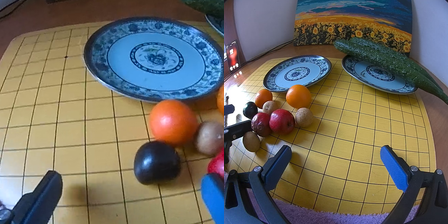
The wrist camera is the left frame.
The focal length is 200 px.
Tell me how far into the scene the brown kiwi @ (211, 137) sits, measured from the camera.
Answer: It's 12.3 cm away.
Determine whether the dark plum @ (156, 162) is wider than 5.9 cm. Yes or no?
Answer: No
Report the depth value at the dark plum @ (156, 162).
Answer: Looks like 11.0 cm.
Identify the one closer to the camera: the yellow gridded mat @ (74, 131) or the empty blue-patterned plate @ (100, 60).
Answer: It looks like the yellow gridded mat is nearer.
